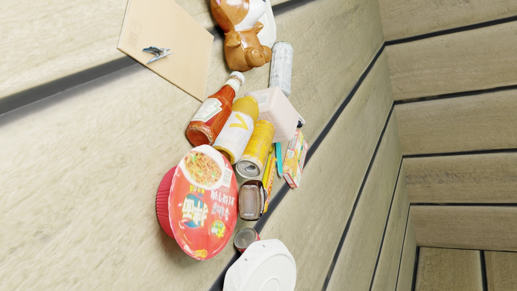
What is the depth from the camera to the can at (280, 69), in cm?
100.0
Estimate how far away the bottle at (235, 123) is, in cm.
78.5
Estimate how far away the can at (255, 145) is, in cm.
82.4
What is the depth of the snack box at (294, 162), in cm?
107.7
